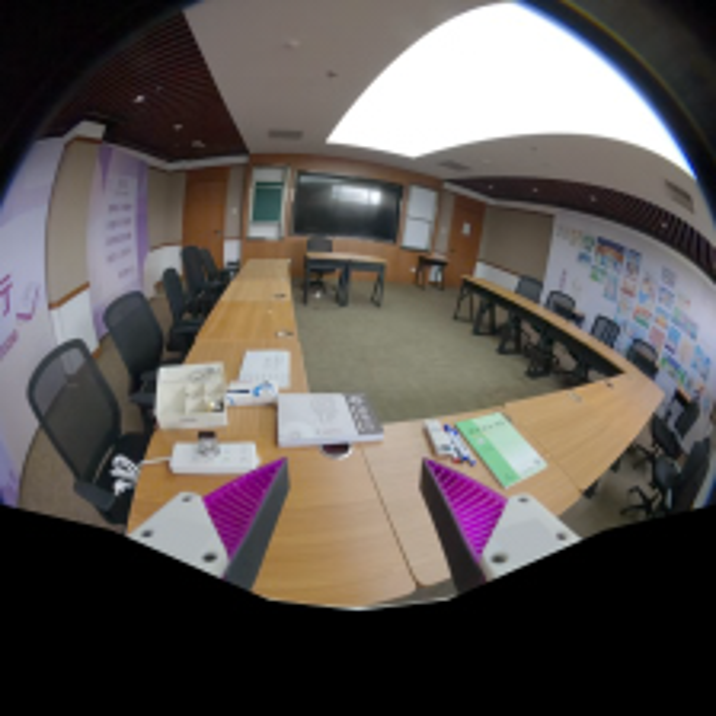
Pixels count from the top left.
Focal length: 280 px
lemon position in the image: Lemon not found.
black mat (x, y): No black mat visible.
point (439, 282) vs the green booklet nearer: The green booklet.
